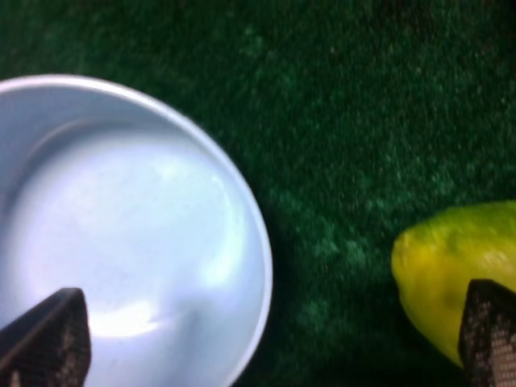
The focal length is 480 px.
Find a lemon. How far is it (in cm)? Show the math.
Pixel: (464, 243)
Opposite edges: (453, 207), (453, 361)
Span in pixels = 361 − 207 = 154 px
Physical span ≈ 5.2 cm
Depth = focal length × physical span / span in pixels = 480 × 5.2 / 154 = 16.2 cm
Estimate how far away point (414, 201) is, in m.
0.192
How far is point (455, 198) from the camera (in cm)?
19.2
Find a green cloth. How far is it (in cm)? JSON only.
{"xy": [363, 114], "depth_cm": 18.4}
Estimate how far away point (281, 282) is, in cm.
19.8
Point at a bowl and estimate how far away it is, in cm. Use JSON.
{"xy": [126, 207], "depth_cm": 18.7}
